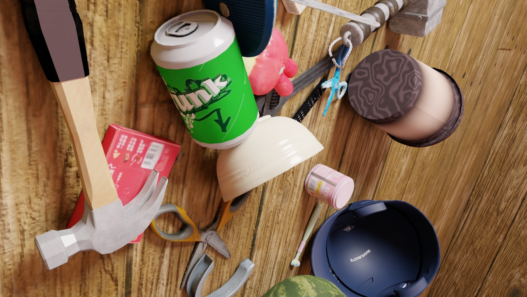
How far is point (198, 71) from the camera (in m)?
0.376
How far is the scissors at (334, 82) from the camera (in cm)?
65.3
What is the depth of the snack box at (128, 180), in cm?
43.1
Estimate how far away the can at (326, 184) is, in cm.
74.7
